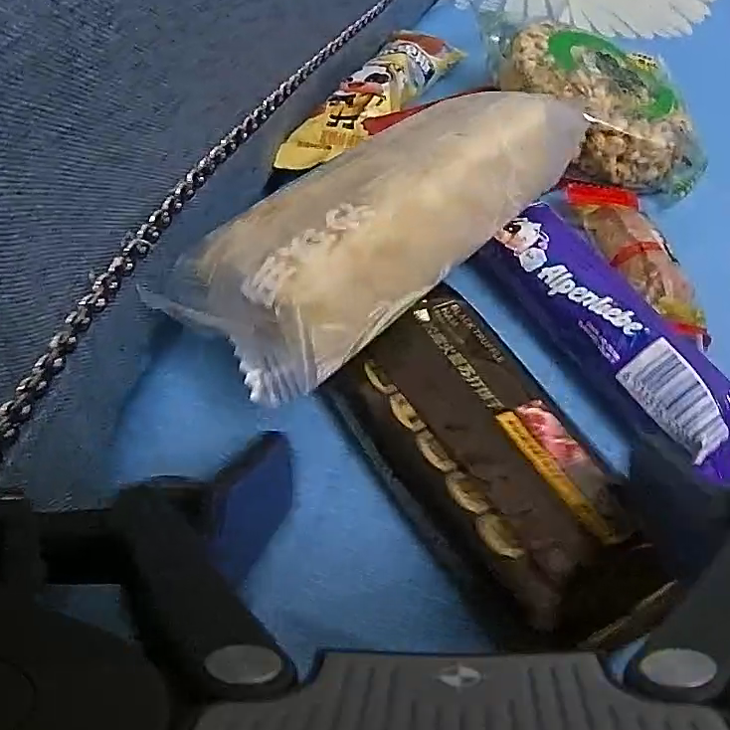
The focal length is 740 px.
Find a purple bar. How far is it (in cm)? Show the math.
Position in the image: (606, 334)
Opposite edges: (591, 389), (662, 317)
Apparent size = sqrt((662 - 591)^2 + (389 - 317)^2) = 101 px
Physical size: about 2.7 cm
Distance from the camera = focal length * physical size / apparent size = 740 * 2.7 / 101 = 19.8 cm
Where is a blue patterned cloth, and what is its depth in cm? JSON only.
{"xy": [685, 26], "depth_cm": 44.3}
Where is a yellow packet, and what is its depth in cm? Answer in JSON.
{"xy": [367, 95], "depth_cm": 26.3}
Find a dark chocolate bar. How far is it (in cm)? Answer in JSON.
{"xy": [447, 394], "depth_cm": 17.2}
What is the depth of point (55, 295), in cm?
12.6
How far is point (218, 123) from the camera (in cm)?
18.5
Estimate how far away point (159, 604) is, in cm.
6.9
